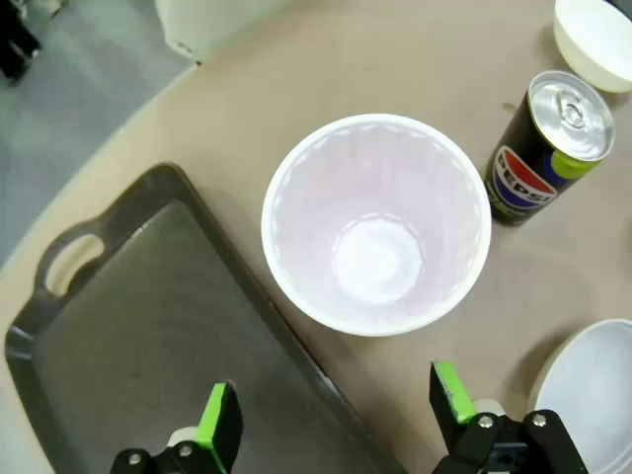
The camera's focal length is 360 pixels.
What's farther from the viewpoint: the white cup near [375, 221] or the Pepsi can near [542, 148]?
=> I'd go with the white cup.
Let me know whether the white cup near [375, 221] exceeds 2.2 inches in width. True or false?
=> true
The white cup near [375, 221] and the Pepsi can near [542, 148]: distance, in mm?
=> Somewhere around 133 millimeters.
